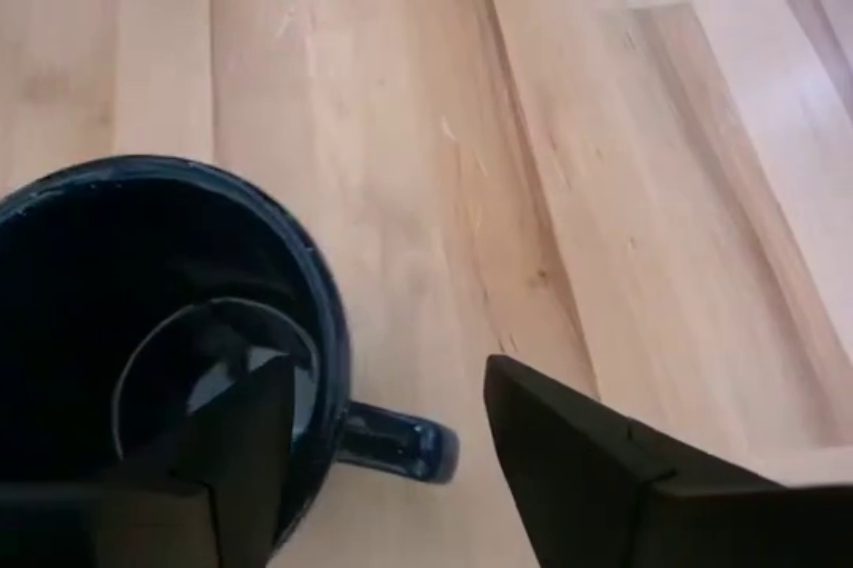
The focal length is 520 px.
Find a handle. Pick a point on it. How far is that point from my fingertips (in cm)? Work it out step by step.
Where the fingertips would meet: pixel (402, 374), depth ≈ 10.9 cm
Handle: pixel (392, 442), depth ≈ 12.4 cm
Forward = object depth − fingertip depth = 12.4 − 10.9 = 1.5 cm
Right of the fingertips ≈ -0.1 cm
Down from the fingertips ≈ 1.9 cm
Total distance = √(forward² + right² + down²) = √(1.5² + (-0.1)² + 1.9²) = 2.4 cm
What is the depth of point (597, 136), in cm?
21.7
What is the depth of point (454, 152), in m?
0.217
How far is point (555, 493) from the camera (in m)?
0.078
